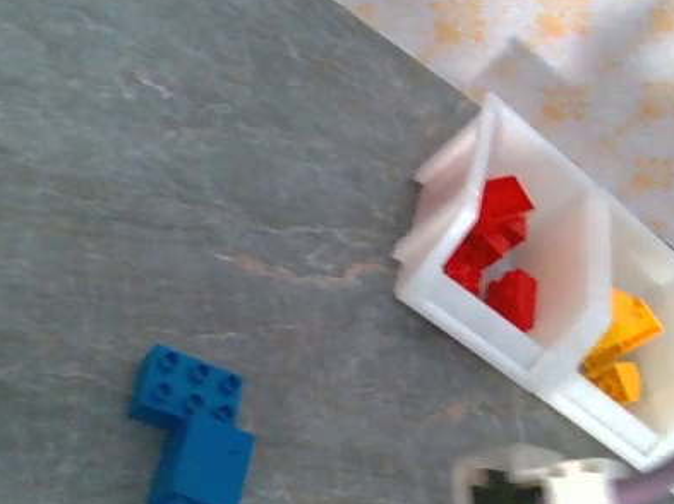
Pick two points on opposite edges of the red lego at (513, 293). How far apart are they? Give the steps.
Physical size ≈ 3.4 cm
Opposite edges: (497, 281), (534, 308)
Size in pixels = √((534 − 497)² + (308 − 281)²) = 46 px
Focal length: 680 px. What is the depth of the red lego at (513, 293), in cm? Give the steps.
Depth = focal length × physical size ÷ size in pixels = 680 × 3.4 ÷ 46 = 50.3 cm
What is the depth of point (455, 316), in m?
0.428
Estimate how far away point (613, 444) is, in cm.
47.4
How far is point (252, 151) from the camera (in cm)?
44.1
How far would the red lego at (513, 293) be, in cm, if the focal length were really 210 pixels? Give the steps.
Depth = focal length × physical size ÷ size in pixels = 210 × 3.4 ÷ 46 = 15.5 cm
